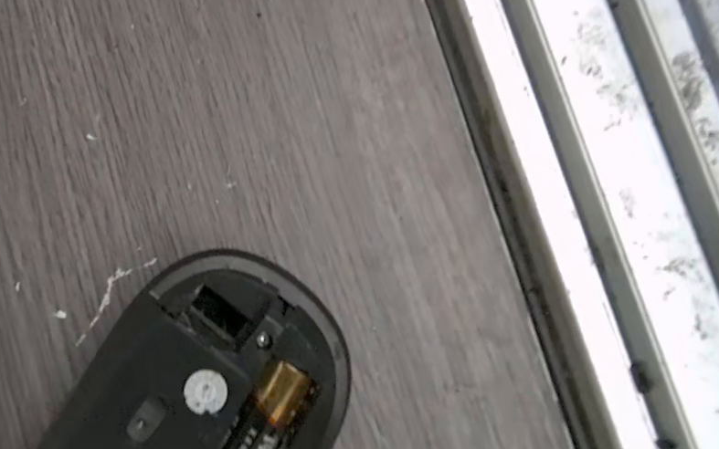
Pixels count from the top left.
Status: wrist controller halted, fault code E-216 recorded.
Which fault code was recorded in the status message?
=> The recorded fault code was E-216.
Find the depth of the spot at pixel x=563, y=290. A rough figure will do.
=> 0.19 m
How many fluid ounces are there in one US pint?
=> 16 US fluid ounces
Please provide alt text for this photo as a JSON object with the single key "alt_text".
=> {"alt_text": "An upturned black computer mouse with its battery compartment open, lying on a grey wood-grain surface beside pale metal-like rails."}
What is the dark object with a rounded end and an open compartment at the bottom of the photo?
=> An upturned computer mouse
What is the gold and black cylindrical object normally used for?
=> It is normally used to supply electrical power to a device.
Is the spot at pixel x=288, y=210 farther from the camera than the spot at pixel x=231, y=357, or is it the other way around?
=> the spot at pixel x=288, y=210
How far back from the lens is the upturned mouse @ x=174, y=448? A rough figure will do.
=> 0.14 m
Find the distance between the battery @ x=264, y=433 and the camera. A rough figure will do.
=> 0.15 m
